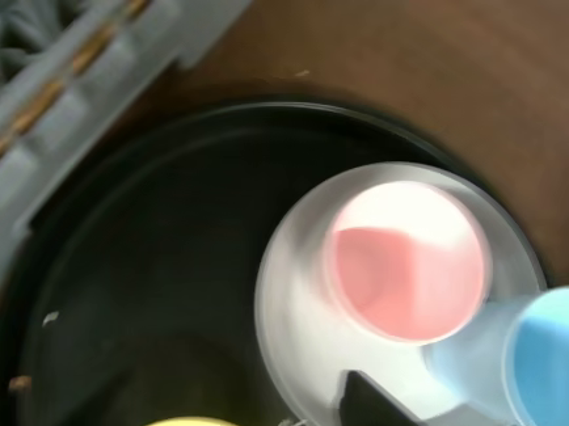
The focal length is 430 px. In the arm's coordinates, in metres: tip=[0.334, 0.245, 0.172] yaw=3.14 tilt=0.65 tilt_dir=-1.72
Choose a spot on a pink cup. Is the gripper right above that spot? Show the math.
Pink cup: pixel (408, 211)
Spot straight below the gripper: (206, 350)
Error right in the picture: about 0.097 m
Error up in the picture: about 0.071 m
Picture right, in the arm's axes = (cos(yaw), sin(yaw)) = (cos(3.14), sin(3.14)) = (-1.000, 0.002)
Picture up, in the arm's axes = (-sin(yaw), cos(yaw)) = (-0.002, -1.000)
Move = error right * picture right + error up * picture up = 0.097 * (-1.000, 0.002) + 0.071 * (-0.002, -1.000) = (-0.097, -0.071) m
New position = tip + move = (0.334, 0.245) + (-0.097, -0.071) = (0.237, 0.174) m
Distance to move = sqrt((-0.097)^2 + (-0.071)^2) = 0.120 m
Lined up (within 0.02 m)? 0.120 >= 0.02, so no
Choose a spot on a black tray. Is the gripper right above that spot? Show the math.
Black tray: pixel (140, 257)
Spot straight below the gripper: (206, 350)
Error right in the picture: about -0.043 m
Error up in the picture: about 0.058 m
Picture right, in the arm's axes = (cos(yaw), sin(yaw)) = (cos(3.14), sin(3.14)) = (-1.000, 0.002)
Picture up, in the arm's axes = (-sin(yaw), cos(yaw)) = (-0.002, -1.000)
Move = error right * picture right + error up * picture up = -0.043 * (-1.000, 0.002) + 0.058 * (-0.002, -1.000) = (0.043, -0.058) m
New position = tip + move = (0.334, 0.245) + (0.043, -0.058) = (0.377, 0.187) m
Distance to move = sqrt(0.043^2 + (-0.058)^2) = 0.072 m
Lined up (within 0.02 m)? 0.072 >= 0.02, so no
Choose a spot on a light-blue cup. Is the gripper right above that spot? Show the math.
Light-blue cup: pixel (548, 362)
Spot straight below the gripper: (206, 350)
Error right in the picture: about 0.198 m
Error up in the picture: about -0.006 m
Picture right, in the arm's axes = (cos(yaw), sin(yaw)) = (cos(3.14), sin(3.14)) = (-1.000, 0.002)
Picture up, in the arm's axes = (-sin(yaw), cos(yaw)) = (-0.002, -1.000)
Move = error right * picture right + error up * picture up = 0.198 * (-1.000, 0.002) + (-0.006) * (-0.002, -1.000) = (-0.198, 0.006) m
New position = tip + move = (0.334, 0.245) + (-0.198, 0.006) = (0.136, 0.251) m
Distance to move = sqrt((-0.198)^2 + 0.006^2) = 0.198 m
Lined up (within 0.02 m)? 0.198 >= 0.02, so no
